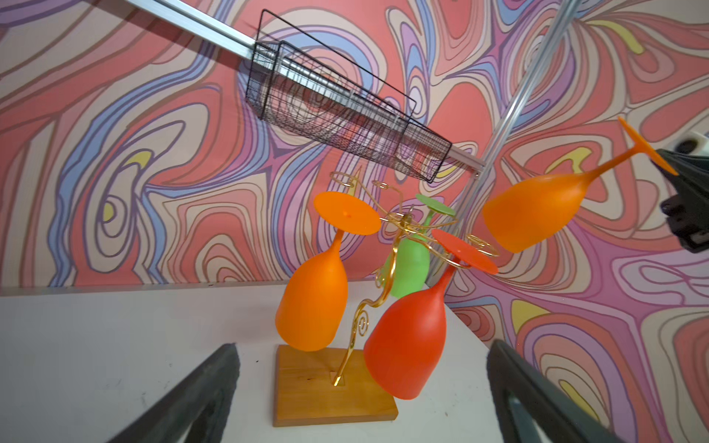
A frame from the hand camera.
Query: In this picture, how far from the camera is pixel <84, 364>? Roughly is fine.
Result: It's about 0.34 m away.
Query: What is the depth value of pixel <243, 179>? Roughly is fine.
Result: The depth is 0.53 m.
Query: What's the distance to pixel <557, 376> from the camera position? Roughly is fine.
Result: About 0.66 m from the camera.
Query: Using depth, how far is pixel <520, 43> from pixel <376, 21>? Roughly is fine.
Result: Around 0.49 m, point to point.
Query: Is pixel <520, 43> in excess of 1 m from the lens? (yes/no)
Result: no
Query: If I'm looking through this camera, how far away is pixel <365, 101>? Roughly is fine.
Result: The camera is 0.53 m from pixel <365, 101>.
